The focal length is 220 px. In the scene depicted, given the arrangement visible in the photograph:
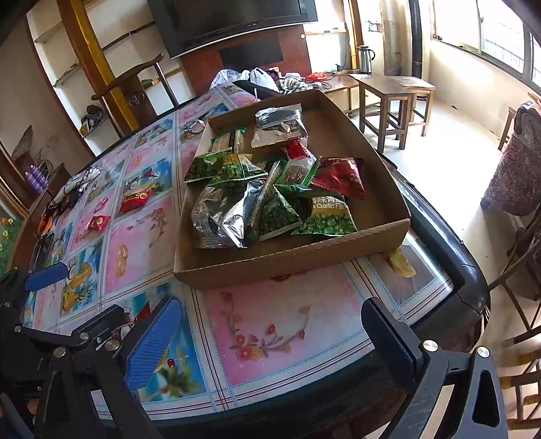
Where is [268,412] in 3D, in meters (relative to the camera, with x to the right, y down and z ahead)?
(-0.002, 0.146, 0.119)

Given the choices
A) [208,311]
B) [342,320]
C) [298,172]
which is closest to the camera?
[342,320]

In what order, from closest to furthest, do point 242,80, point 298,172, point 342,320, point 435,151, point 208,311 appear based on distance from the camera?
point 342,320 < point 208,311 < point 298,172 < point 242,80 < point 435,151

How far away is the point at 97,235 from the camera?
306 mm

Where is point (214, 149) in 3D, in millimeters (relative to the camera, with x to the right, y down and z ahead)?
(-86, -107, 315)

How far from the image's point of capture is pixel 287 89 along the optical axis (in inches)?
58.00

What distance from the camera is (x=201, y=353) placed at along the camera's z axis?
162mm

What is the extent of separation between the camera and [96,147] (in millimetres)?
1222

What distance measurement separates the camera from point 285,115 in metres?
0.265

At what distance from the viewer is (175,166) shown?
1.206 ft

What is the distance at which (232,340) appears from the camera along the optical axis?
0.541 ft

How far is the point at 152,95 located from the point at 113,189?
1.406 meters

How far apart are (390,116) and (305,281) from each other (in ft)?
6.138

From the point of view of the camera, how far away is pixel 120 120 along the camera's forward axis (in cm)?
123.0

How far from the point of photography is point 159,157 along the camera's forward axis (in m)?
0.415

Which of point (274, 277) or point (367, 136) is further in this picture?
point (367, 136)

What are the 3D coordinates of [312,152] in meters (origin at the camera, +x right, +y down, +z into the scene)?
(0.055, -0.088, 0.276)

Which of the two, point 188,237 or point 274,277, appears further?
point 188,237

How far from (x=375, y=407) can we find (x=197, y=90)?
1.898 metres

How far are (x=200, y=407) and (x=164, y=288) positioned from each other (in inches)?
5.18

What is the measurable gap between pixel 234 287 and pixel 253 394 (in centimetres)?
10.0

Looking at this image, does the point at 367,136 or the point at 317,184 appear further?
the point at 367,136

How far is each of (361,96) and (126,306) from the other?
177.2 centimetres
